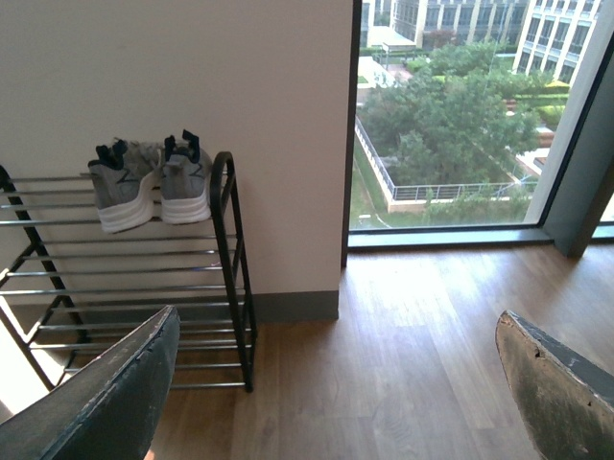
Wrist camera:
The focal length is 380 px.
Query: If I'm looking through this camera, how far away is the spot at (436,48)?
A. 1.05m
B. 0.52m
Result: A
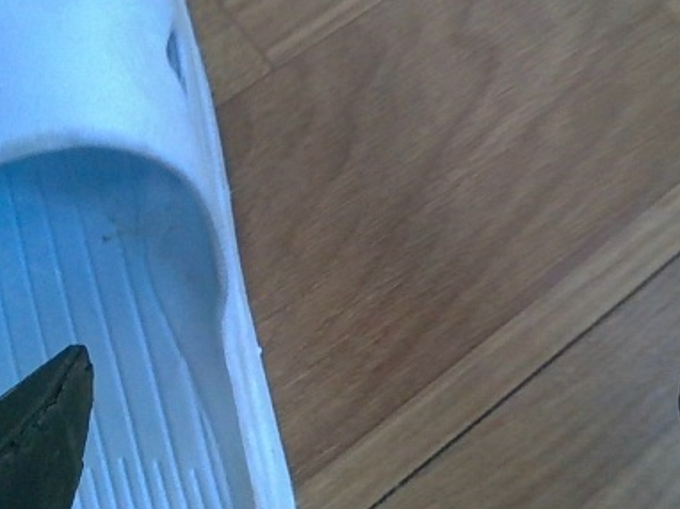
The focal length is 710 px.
Query: If I'm looking through this camera, how far away is the spot at (638,6)?
A. 0.09m
B. 0.15m
C. 0.24m
D. 0.06m
Result: C
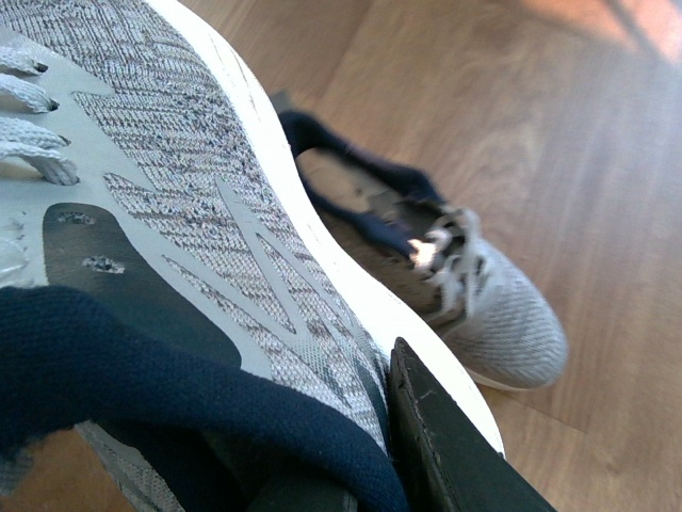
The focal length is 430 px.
Query: If I'm looking through this camera, how far away is the spot at (441,152)?
A. 0.39m
B. 0.72m
Result: A
